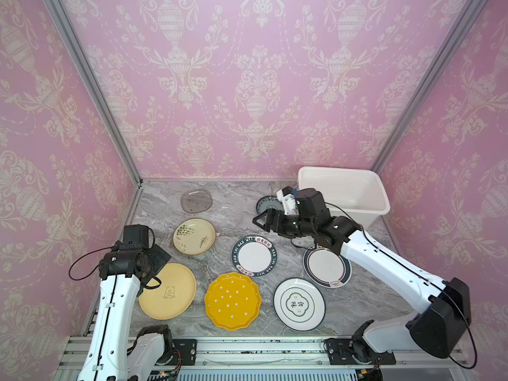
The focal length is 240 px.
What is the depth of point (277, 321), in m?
0.813
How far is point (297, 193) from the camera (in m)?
0.630
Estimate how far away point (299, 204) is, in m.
0.606
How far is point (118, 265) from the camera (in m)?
0.497
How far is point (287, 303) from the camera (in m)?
0.846
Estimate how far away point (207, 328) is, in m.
0.804
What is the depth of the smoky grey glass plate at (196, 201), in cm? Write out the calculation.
Actual span ≈ 14.6 cm
Endpoints: (181, 201), (212, 201)
Span in the image = 212 − 181 = 31 px
Depth = focal length × actual span ÷ span in the image = 240 × 14.6 ÷ 31 = 113.0 cm
